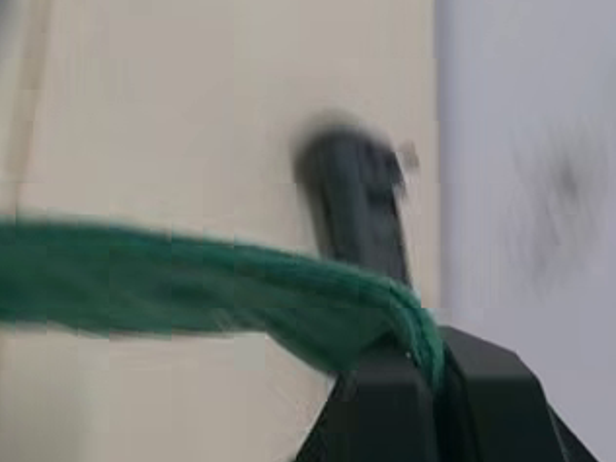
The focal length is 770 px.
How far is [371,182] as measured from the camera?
489 mm

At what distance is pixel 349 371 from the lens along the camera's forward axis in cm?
7.8

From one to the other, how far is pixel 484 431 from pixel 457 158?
23.54 inches

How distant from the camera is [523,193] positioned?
0.605 metres

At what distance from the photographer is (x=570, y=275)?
560mm

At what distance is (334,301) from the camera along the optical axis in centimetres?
9.7

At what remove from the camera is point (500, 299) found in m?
0.588

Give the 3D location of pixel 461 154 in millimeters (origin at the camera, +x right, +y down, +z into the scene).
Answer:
(131, -64, 650)

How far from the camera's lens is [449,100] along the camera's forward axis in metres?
0.673

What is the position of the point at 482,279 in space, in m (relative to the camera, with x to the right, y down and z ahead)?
(0.140, 0.040, 0.603)

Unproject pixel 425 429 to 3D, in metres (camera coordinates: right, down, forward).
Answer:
(0.011, 0.018, 0.068)

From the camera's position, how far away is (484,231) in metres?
0.614

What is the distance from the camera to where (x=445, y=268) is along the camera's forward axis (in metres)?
0.625

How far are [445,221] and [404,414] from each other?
580 millimetres
